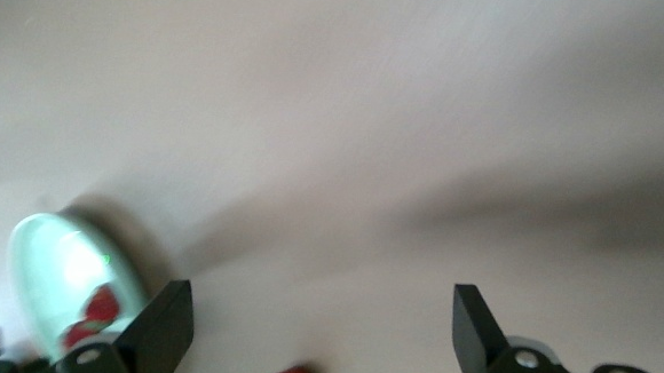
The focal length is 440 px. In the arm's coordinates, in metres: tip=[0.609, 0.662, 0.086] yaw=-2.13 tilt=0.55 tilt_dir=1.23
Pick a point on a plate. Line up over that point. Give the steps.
Plate: pixel (55, 272)
Going straight down, the gripper lands at: (425, 201)
Gap right in the picture: about -0.387 m
Gap up in the picture: about -0.144 m
Picture right, in the arm's axes = (cos(yaw), sin(yaw)) = (cos(-2.13), sin(-2.13)) = (-0.531, -0.848)
Picture up, in the arm's axes = (-sin(yaw), cos(yaw)) = (0.848, -0.531)
Move = gap right * picture right + gap up * picture up = -0.387 * (-0.531, -0.848) + (-0.144) * (0.848, -0.531) = (0.083, 0.405) m
Target = tip + move = (0.609, 0.662) + (0.083, 0.405) = (0.692, 1.067) m
Distance to move = sqrt(0.083^2 + 0.405^2) = 0.413 m
Lined up to begin with (within 0.02 m)? 0.413 >= 0.02, so no
